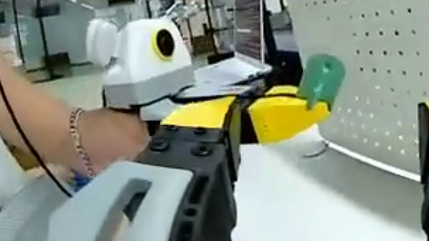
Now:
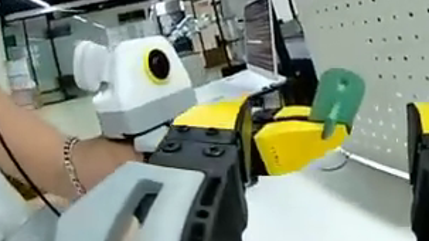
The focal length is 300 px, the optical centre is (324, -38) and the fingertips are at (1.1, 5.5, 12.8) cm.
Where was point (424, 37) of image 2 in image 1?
[404, 34]
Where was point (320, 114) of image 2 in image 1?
[306, 92]
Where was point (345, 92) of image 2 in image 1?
[328, 75]
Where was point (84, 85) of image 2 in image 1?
[96, 60]
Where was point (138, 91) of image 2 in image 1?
[146, 66]
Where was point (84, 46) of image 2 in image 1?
[96, 23]
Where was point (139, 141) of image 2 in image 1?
[145, 110]
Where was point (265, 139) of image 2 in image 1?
[257, 111]
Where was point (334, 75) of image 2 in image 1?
[320, 60]
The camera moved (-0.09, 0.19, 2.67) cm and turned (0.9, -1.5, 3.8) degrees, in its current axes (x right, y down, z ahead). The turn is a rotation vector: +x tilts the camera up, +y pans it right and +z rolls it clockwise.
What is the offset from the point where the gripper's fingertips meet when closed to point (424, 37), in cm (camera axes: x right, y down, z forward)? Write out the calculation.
In image 1: (404, 34)
Lens distortion: small
With the camera's turn undone = (404, 34) rotated by (-0.9, 1.5, -3.8) degrees = (418, 34)
Disparity in x = 418 - 424 = -6 px, too small to triangulate
Depth: about 30.7 cm
Right of the camera: about 10.9 cm
Down from the camera: about 8.2 cm
From the fingertips = (right, down, depth) - fingertips = (10.9, 8.2, 30.7) - (1.1, 5.5, 12.8) = (9.8, 2.7, 17.9) cm
Between the fingers? no
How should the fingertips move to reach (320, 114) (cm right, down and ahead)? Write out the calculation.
In image 1: (306, 92)
Lens distortion: too large to triangulate
Depth: about 14.9 cm
Right of the camera: about -0.2 cm
Down from the camera: about 8.3 cm
From the fingertips = (right, down, depth) - fingertips = (-0.2, 8.3, 14.9) - (1.1, 5.5, 12.8) = (-1.3, 2.8, 2.1) cm
Between the fingers? no
